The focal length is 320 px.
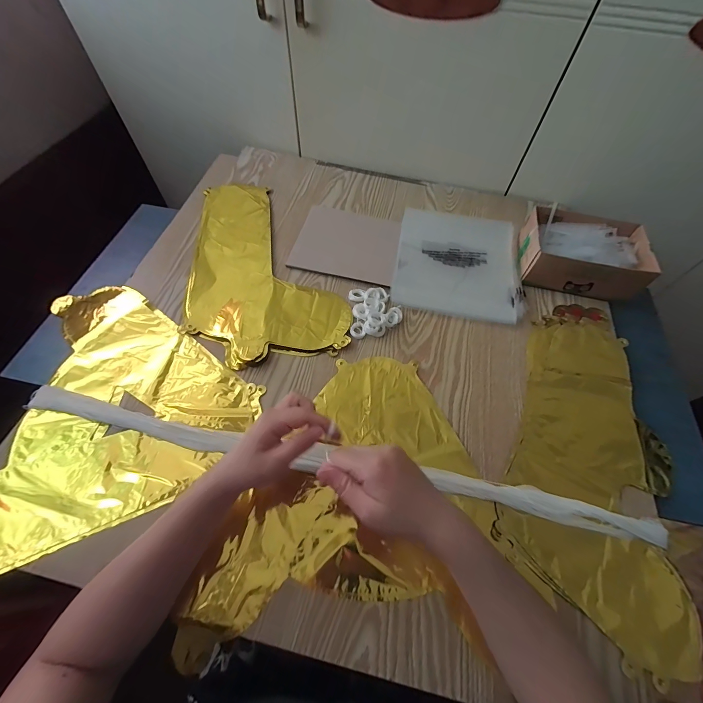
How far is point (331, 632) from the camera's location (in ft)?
1.063

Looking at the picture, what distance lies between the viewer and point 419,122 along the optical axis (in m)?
0.645

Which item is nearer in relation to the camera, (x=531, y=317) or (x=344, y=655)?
(x=344, y=655)

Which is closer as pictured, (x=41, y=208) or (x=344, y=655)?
(x=344, y=655)

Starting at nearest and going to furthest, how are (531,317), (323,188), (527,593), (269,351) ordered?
(527,593) < (269,351) < (531,317) < (323,188)

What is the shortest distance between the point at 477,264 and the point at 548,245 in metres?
0.120

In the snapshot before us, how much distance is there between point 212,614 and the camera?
325 mm

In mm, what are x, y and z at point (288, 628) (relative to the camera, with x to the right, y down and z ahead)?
(-64, 277, 321)

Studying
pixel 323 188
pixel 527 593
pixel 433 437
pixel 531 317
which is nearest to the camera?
pixel 527 593

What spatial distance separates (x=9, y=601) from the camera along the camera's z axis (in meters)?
0.706

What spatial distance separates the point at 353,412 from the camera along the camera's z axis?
436mm

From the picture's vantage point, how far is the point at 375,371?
46.8cm

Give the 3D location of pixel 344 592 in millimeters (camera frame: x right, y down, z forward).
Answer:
(-8, 256, 342)

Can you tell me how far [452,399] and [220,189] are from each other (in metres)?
0.601

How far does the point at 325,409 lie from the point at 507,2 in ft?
2.142

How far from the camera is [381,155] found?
2.313ft

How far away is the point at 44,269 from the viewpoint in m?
0.775

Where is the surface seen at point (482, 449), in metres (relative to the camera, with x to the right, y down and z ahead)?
(0.172, 0.129, 0.420)

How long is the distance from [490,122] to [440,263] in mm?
296

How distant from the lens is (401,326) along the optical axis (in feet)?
1.671

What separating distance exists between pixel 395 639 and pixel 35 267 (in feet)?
3.361

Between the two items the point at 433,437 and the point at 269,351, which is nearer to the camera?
the point at 433,437

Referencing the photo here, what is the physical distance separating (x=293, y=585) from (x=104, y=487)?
252 millimetres
